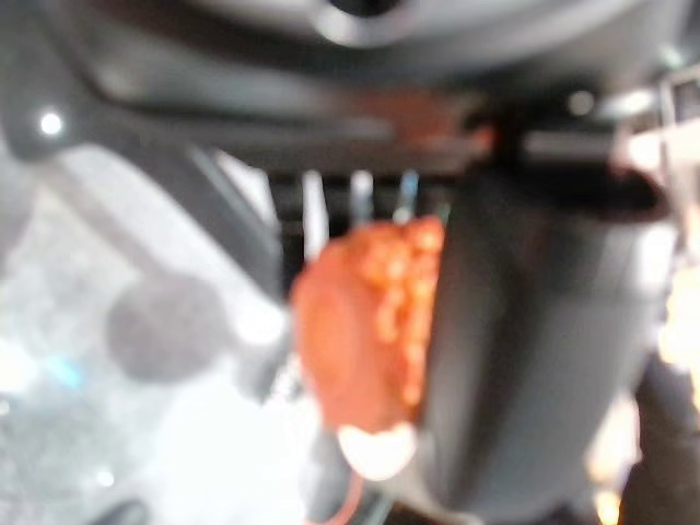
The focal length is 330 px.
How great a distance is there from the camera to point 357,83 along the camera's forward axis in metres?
0.046

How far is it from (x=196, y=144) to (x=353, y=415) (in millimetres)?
96

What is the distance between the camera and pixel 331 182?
0.133 meters

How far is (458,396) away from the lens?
0.214ft

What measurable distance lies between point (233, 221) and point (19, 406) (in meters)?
0.399

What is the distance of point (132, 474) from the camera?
0.512 metres

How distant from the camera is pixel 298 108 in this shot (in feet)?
0.169

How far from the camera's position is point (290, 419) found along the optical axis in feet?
2.425

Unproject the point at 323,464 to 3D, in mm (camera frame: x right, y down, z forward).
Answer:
(-104, 458, 802)

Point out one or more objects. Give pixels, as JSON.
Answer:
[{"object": "fruit", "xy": [361, 329]}]

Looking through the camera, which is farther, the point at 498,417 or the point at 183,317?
the point at 183,317

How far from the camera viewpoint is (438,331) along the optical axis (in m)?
0.069

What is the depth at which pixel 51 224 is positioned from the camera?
18.45 inches

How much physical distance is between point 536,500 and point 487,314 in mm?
48

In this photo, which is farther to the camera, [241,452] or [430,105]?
[241,452]

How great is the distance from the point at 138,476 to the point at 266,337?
0.301 m

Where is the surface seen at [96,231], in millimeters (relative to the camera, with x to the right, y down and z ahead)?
(-413, -68, 506)

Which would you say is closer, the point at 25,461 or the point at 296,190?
the point at 296,190
